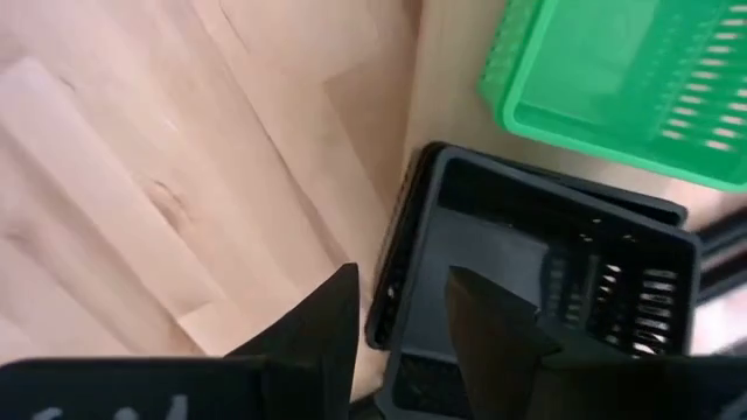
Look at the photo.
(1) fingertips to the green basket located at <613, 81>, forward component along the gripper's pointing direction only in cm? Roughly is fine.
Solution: About 15 centimetres, forward only.
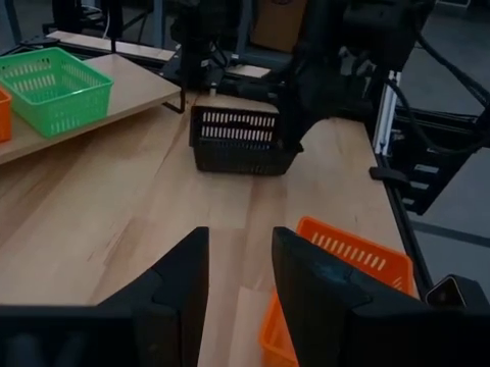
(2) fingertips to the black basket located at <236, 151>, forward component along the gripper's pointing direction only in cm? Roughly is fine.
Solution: About 35 centimetres, forward only.
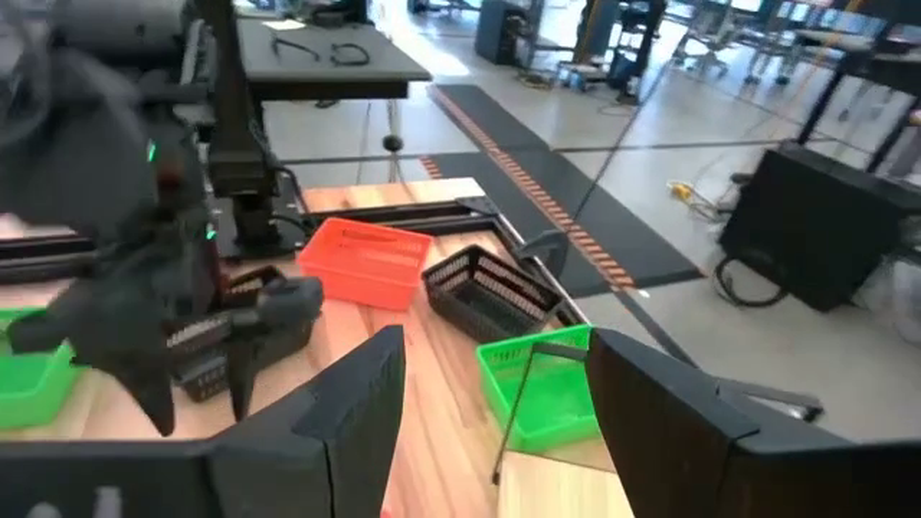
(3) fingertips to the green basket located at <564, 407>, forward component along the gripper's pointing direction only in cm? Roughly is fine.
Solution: About 33 centimetres, forward only.
